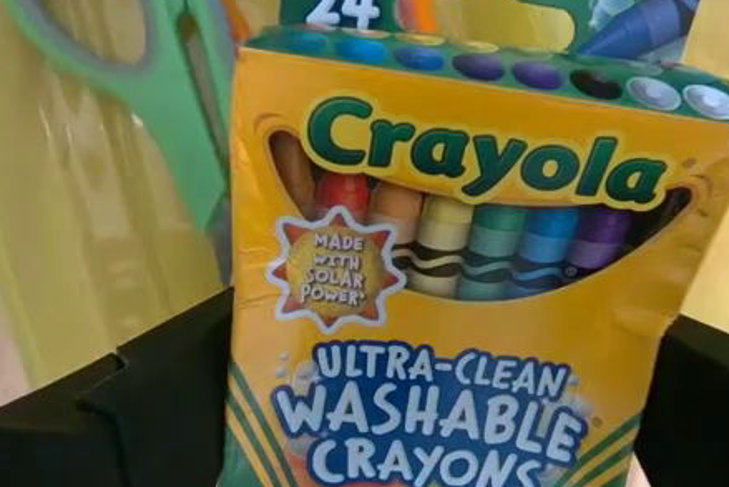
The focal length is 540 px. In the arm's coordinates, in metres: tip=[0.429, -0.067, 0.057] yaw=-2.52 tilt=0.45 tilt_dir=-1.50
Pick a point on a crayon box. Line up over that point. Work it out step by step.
Crayon box: pixel (474, 293)
Spot straight below the gripper: (430, 304)
Gap right in the picture ~ -0.006 m (measured parallel to the ground, though from here the point appears right of the landing spot)
Gap up in the picture ~ 0.007 m
Picture right, in the arm's axes = (cos(yaw), sin(yaw)) = (cos(-2.52), sin(-2.52)) = (-0.813, -0.582)
Picture up, in the arm's axes = (-sin(yaw), cos(yaw)) = (0.582, -0.813)
Move = gap right * picture right + gap up * picture up = -0.006 * (-0.813, -0.582) + 0.007 * (0.582, -0.813) = (0.009, -0.002) m
Goal = tip + move = (0.429, -0.067) + (0.009, -0.002) = (0.438, -0.069) m
Length of the move = sqrt(0.009**2 + (-0.002)**2) = 0.009 m
Lined up to begin with (within 0.02 m)? 0.009 < 0.02, so yes
